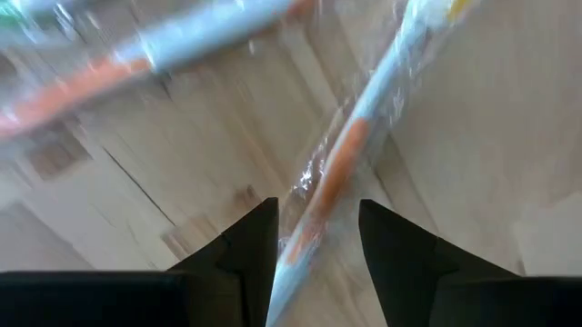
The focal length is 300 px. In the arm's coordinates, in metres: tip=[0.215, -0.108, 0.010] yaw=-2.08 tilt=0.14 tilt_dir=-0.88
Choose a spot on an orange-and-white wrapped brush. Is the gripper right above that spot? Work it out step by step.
Orange-and-white wrapped brush: at (336, 173)
Spot straight below the gripper: (316, 206)
Offset right in the picture ≈ 0.008 m
Offset up in the picture ≈ 0.015 m
Picture right, in the arm's axes = (cos(yaw), sin(yaw)) = (cos(-2.08), sin(-2.08)) = (-0.487, -0.873)
Picture up, in the arm's axes = (-sin(yaw), cos(yaw)) = (0.873, -0.487)
Move = offset right × picture right + offset up × picture up = 0.008 × (-0.487, -0.873) + 0.015 × (0.873, -0.487) = (0.009, -0.014) m
Goal = tip + move = (0.215, -0.108) + (0.009, -0.014) = (0.224, -0.122) m
Distance to move = √(0.009² + (-0.014)²) = 0.017 m
Lined up (within 0.02 m)? 0.017 < 0.02, so yes
